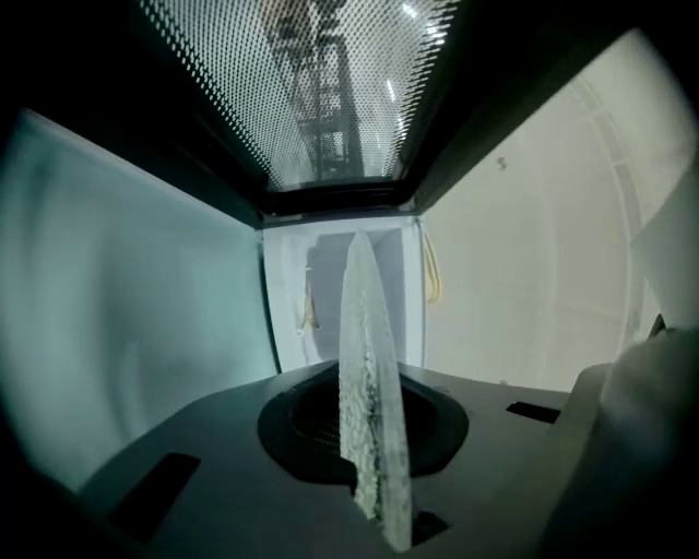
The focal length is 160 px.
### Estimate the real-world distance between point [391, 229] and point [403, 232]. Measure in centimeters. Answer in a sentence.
The estimated distance from point [403, 232] to point [391, 229] is 1.9 cm.

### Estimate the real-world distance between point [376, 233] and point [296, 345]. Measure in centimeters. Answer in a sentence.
The estimated distance from point [296, 345] to point [376, 233] is 22.3 cm.

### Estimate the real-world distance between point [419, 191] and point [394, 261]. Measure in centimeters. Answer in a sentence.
The estimated distance from point [394, 261] to point [419, 191] is 11.7 cm.

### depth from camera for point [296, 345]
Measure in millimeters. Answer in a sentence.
Point [296, 345] is at a depth of 256 mm.

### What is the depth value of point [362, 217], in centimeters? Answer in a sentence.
The distance between the lens and point [362, 217] is 22.4 cm.

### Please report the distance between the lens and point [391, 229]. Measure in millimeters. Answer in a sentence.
The camera is separated from point [391, 229] by 237 mm.

